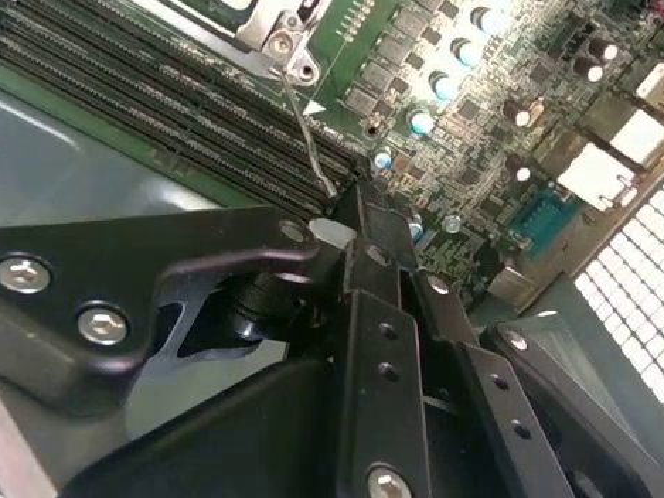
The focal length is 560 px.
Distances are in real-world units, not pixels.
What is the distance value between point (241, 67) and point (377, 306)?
13.5 cm

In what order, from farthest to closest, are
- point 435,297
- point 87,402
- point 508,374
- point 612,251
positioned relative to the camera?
point 612,251
point 435,297
point 508,374
point 87,402

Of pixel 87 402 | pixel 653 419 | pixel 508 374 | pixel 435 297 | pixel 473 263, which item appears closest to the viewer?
pixel 87 402

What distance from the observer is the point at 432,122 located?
0.669 ft

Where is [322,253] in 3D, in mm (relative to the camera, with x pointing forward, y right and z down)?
(117, -2, 1)

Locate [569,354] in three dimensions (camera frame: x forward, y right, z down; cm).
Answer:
(17.8, 7.6, 3.4)

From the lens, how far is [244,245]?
98 millimetres

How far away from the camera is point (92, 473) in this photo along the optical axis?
5.7 cm

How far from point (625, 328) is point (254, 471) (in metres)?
0.146

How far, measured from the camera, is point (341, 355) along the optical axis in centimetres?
8.4

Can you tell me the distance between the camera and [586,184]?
19.3cm

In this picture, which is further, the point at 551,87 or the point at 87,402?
the point at 551,87

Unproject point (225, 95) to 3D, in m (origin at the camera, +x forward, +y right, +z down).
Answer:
(0.205, -0.039, -0.056)

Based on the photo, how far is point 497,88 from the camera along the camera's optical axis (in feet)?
0.676

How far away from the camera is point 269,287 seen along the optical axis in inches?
4.16

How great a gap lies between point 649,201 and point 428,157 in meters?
0.079

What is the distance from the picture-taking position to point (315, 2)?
0.614 feet

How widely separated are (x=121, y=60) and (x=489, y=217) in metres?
0.153

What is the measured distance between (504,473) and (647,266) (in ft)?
0.426

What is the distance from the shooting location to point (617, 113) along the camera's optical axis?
0.192 meters

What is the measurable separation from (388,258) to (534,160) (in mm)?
118

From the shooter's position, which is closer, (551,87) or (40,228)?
(40,228)

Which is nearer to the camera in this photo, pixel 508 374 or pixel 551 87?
pixel 508 374
